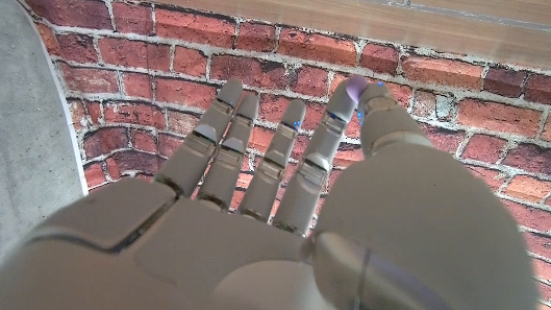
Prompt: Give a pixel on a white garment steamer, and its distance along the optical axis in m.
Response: I can't answer that: there isn't a white garment steamer in the photo.

Prompt: Does the photo show a brick wall? Reply YES or NO.
Response: YES

